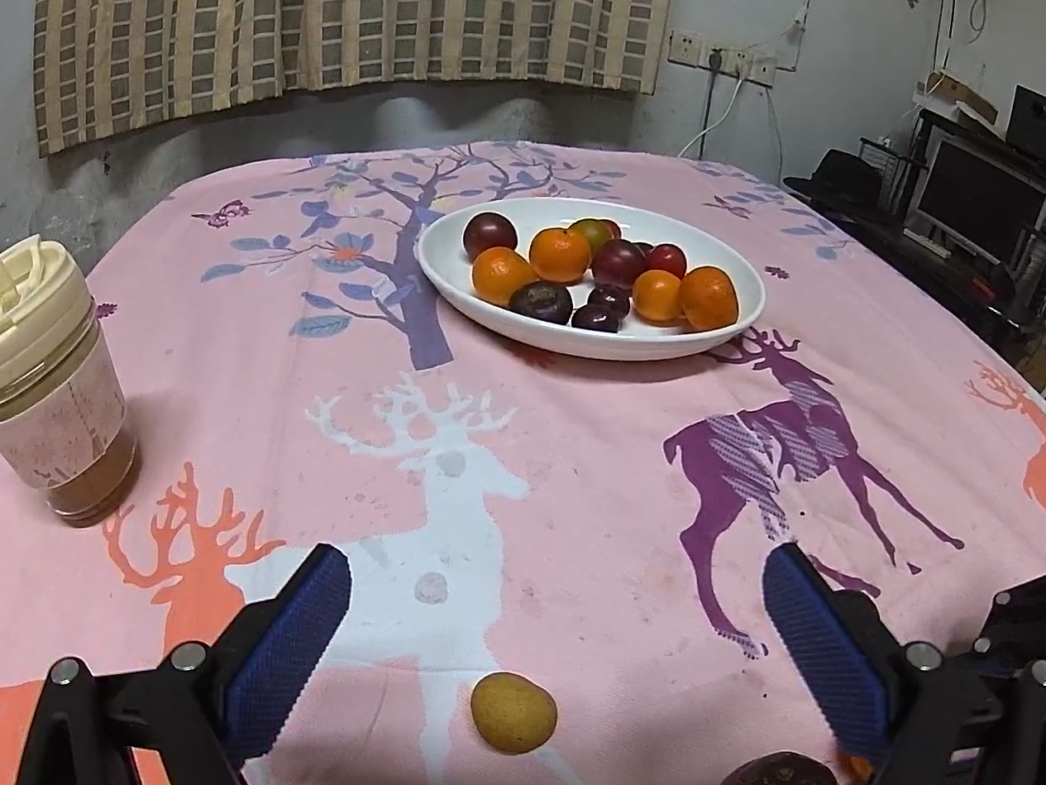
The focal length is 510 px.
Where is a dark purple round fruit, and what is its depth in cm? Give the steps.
Location: (486, 232)
Opposite edges: (463, 240), (512, 226)
Size in pixels = √((512 − 463)² + (240 − 226)²) = 51 px
Physical size ≈ 3.9 cm
Depth = focal length × physical size ÷ size in pixels = 510 × 3.9 ÷ 51 = 39.0 cm
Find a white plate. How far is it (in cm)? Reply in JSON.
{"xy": [670, 340], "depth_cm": 26.7}
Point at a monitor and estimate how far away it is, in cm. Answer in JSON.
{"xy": [968, 194], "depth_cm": 104.3}
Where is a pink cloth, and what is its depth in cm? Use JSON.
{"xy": [527, 512], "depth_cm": 21.6}
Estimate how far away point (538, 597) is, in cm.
18.5
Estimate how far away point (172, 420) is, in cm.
22.0
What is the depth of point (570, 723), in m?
0.147
